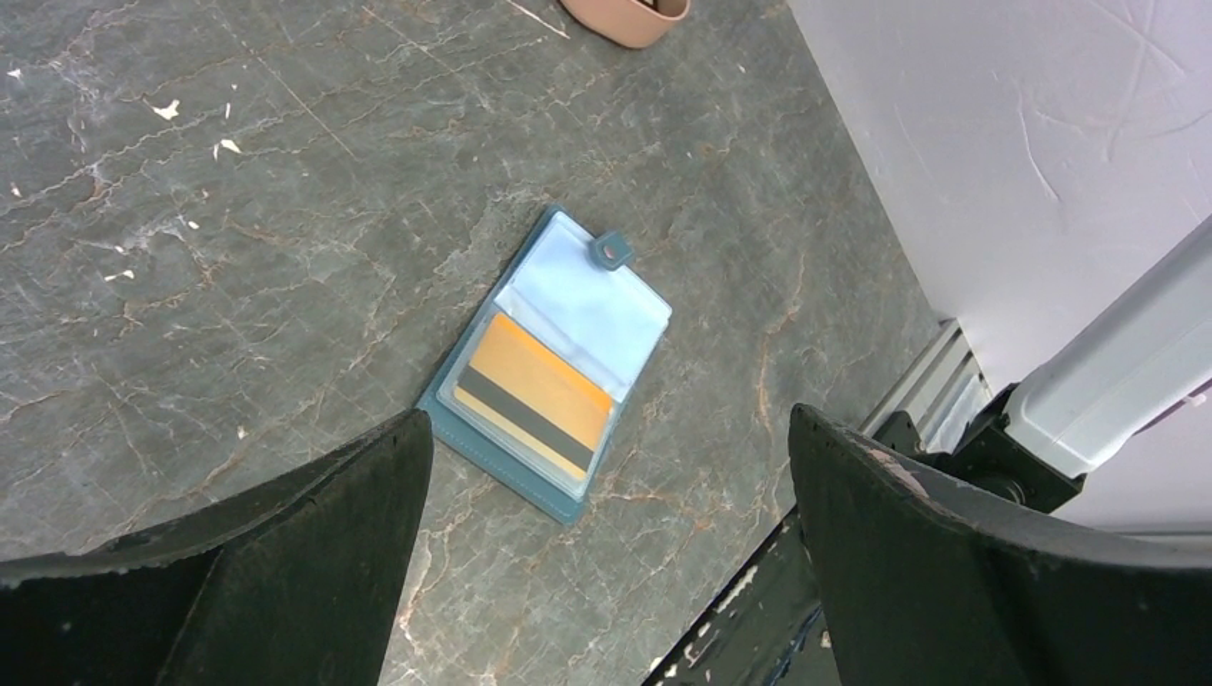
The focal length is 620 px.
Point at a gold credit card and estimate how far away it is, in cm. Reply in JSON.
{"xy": [519, 386], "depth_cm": 32.0}
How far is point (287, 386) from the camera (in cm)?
26.3
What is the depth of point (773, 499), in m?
0.44
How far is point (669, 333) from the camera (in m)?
0.41
